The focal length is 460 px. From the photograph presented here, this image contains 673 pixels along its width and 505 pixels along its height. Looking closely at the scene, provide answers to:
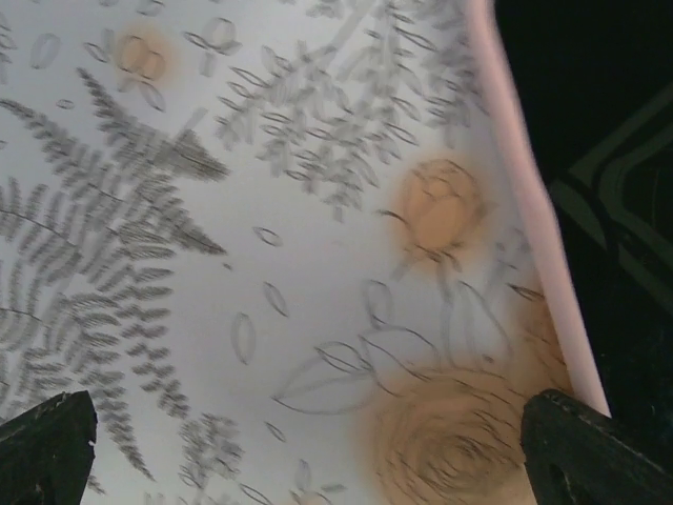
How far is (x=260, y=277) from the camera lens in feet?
0.36

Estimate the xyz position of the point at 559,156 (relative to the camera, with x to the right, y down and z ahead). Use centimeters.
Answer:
(4.4, -1.9, 9.4)

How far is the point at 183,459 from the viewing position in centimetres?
11.9

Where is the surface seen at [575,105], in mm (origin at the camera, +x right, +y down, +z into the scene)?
(47, -29, 93)

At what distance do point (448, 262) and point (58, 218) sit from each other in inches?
4.03

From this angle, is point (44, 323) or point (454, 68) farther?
point (44, 323)

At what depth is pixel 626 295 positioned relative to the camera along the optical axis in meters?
0.10

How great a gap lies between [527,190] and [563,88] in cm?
2.1

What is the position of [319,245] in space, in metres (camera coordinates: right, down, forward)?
(-0.004, -0.002, 0.106)

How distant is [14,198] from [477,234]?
0.12 metres

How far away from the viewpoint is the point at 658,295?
0.09 meters

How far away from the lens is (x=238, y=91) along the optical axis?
4.14 inches

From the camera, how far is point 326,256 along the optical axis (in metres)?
0.11

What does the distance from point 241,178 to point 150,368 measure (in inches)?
2.23

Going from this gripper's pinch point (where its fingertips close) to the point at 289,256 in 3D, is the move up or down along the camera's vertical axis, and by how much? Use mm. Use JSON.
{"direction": "up", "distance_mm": 33}

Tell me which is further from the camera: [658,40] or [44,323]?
[44,323]

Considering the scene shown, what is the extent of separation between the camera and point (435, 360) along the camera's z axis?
10.4 cm

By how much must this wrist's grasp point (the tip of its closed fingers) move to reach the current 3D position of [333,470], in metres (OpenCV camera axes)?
(0.005, 0.019, 0.016)

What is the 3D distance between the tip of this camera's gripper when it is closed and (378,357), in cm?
2.2

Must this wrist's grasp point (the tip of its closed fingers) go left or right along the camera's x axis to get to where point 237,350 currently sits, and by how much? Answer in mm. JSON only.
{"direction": "left", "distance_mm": 19}

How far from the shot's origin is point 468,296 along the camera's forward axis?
101 millimetres

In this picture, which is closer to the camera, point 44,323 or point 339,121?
point 339,121

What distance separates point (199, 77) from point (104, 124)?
29mm

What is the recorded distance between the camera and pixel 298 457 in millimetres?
113

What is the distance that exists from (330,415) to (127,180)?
0.08m
